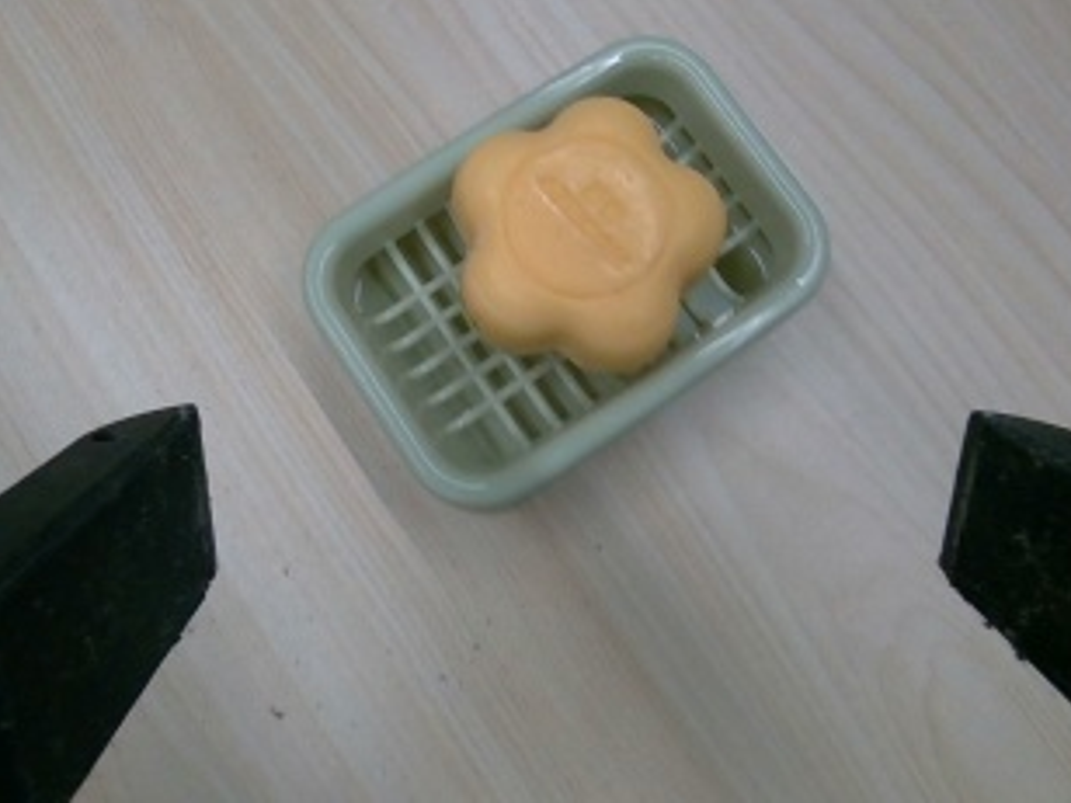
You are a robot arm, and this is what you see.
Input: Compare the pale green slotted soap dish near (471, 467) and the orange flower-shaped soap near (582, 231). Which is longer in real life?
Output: pale green slotted soap dish
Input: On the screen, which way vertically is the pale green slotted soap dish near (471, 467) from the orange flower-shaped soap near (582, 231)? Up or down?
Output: down
